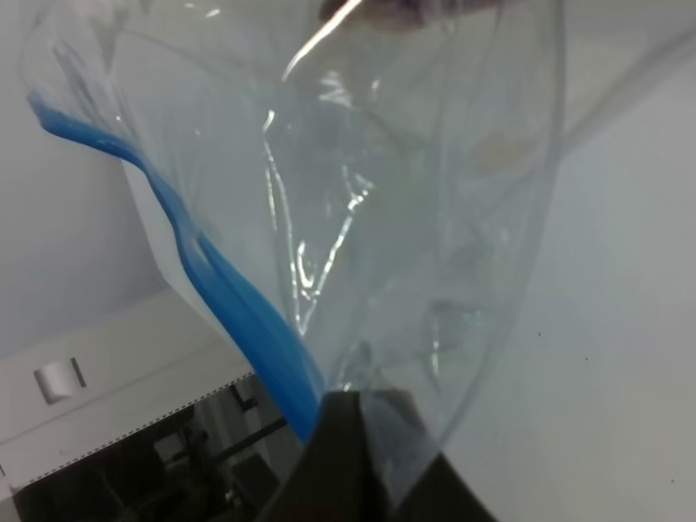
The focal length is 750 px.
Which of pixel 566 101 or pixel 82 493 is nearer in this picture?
pixel 566 101

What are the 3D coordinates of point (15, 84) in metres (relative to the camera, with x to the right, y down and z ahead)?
(-0.316, -0.168, 0.715)

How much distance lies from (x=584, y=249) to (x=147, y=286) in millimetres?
855

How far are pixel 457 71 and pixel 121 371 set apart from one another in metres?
0.939

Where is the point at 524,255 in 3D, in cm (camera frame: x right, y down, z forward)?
(5.4, -0.2, 23.1)

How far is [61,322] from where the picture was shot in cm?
96.8

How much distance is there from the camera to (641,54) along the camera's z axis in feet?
0.578

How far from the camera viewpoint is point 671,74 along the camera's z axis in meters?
0.171

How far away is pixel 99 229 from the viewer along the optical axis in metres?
0.885

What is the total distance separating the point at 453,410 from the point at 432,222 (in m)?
0.079

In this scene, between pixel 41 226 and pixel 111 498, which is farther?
pixel 111 498

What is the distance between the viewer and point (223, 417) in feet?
7.307

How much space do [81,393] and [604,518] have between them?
0.922 m

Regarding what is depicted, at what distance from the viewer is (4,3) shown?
663mm

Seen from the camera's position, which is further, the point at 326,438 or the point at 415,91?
the point at 415,91

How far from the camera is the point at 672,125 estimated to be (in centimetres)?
17.6

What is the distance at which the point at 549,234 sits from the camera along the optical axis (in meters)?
0.223
